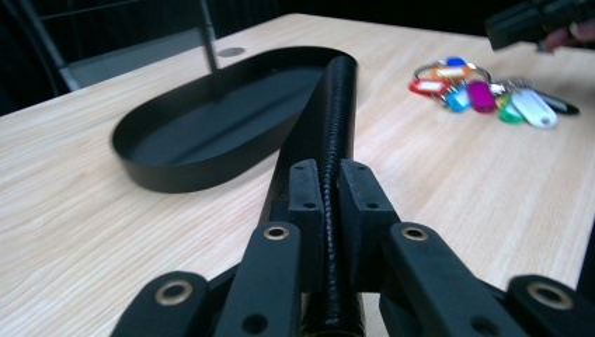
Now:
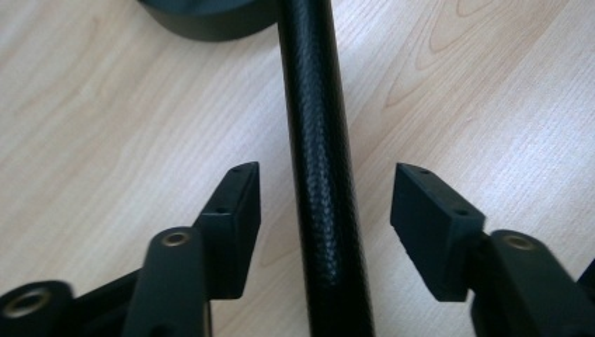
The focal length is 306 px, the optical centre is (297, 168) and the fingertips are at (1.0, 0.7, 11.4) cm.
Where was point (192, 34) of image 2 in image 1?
[155, 185]
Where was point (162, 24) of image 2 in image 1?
[131, 177]
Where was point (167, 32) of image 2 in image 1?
[133, 185]
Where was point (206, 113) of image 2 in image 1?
[137, 243]
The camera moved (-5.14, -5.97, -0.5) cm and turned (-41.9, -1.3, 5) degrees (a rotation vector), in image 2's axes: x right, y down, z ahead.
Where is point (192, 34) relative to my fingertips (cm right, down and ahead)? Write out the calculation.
Match in image 1: (155, 185)
Lens distortion: small
Corrected for the turn = (155, 185) rotated by (41.9, 1.3, -5) degrees = (119, -58)
Parallax in y = -58 - 34 = -92 px
Pixels from centre = -58 - 168 = -226 px
Depth = (focal length · move down - pixels from centre · move ahead) / parallax = (306 · (-5.97) - (-226) · (-0.5)) / (-92) = (-1826.82 - 113) / (-92) = -1939.82 / (-92) = 21.1 cm
Right of the camera ≈ -7.3 cm
Down from the camera ≈ -9.4 cm
Offset = (right, down, depth) - fingertips = (-7.3, -9.4, 21.1) - (1.0, 0.7, 11.4) = (-8.3, -10.1, 9.7) cm
Between the fingers? no
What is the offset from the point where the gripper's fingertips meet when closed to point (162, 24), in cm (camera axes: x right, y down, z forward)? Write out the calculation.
Match in image 1: (131, 177)
Lens distortion: small
Corrected for the turn = (131, 177) rotated by (41.9, 1.3, -5) degrees = (85, -67)
Parallax in y = -67 - 24 = -91 px
Pixels from centre = -67 - 168 = -235 px
Depth = (focal length · move down - pixels from centre · move ahead) / parallax = (306 · (-5.97) - (-235) · (-0.5)) / (-91) = (-1826.82 - 117.5) / (-91) = -1944.32 / (-91) = 21.4 cm
Right of the camera ≈ -9.6 cm
Down from the camera ≈ -10.2 cm
Offset = (right, down, depth) - fingertips = (-9.6, -10.2, 21.4) - (1.0, 0.7, 11.4) = (-10.6, -10.9, 10.0) cm
Between the fingers? no
